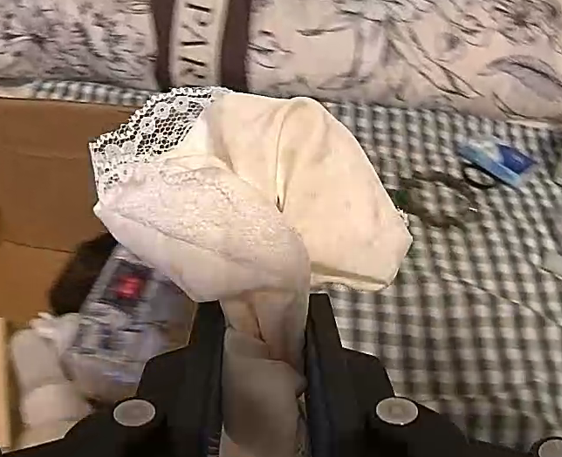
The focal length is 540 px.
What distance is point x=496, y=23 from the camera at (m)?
0.560 m.
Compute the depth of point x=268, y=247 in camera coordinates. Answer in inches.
4.4 in.
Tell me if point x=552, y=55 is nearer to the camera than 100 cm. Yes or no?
Yes.
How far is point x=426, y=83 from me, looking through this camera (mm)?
564 mm.
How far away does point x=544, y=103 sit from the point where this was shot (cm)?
57.7 cm.
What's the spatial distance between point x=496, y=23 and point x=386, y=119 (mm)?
181 mm.
